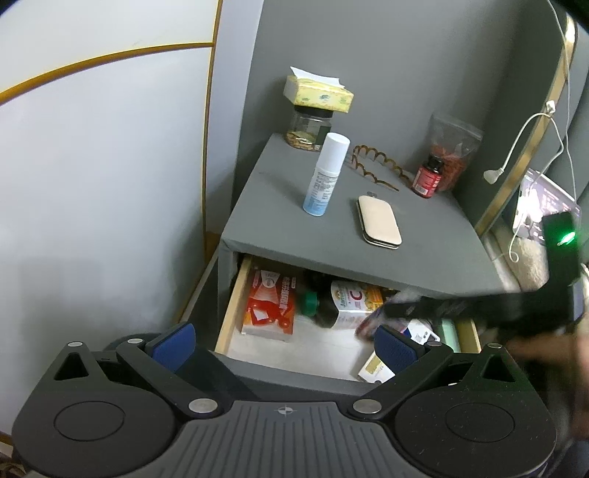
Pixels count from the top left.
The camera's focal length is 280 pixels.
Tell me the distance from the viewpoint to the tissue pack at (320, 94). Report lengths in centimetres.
Its depth is about 47.2 cm.
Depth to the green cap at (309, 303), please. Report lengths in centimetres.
The depth is 43.3 cm.
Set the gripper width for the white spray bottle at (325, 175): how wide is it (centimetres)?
3.4 cm
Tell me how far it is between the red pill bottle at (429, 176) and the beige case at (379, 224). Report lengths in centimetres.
It comes to 21.8 cm.
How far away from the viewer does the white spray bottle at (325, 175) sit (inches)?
Approximately 14.6 in.
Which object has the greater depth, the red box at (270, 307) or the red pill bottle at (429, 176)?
The red pill bottle is further.
